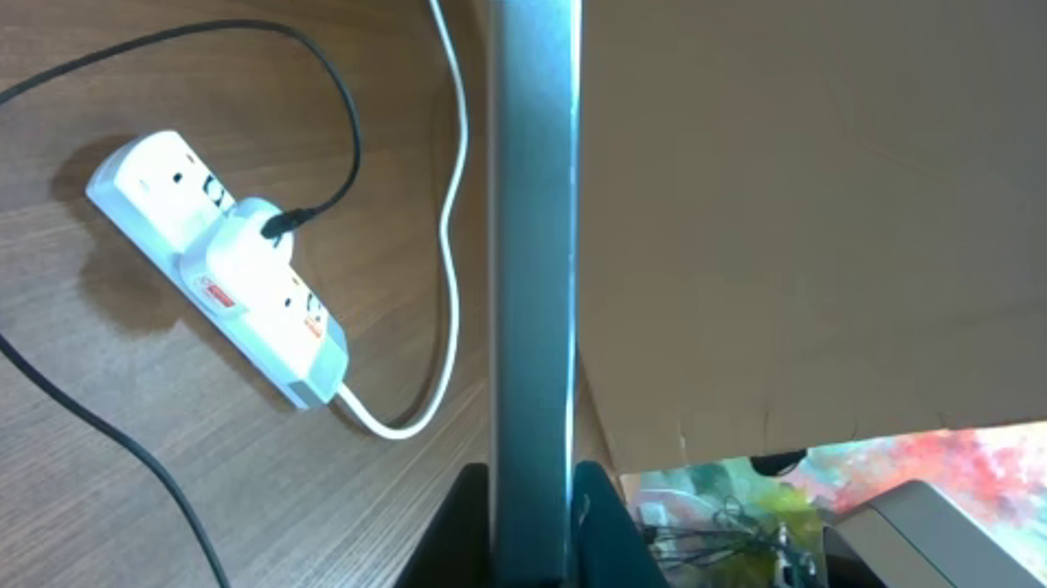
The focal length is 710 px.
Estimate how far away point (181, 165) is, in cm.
41.7
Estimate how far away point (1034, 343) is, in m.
0.816
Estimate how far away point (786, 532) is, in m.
2.397
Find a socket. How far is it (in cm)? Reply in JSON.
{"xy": [156, 191], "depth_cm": 39.6}
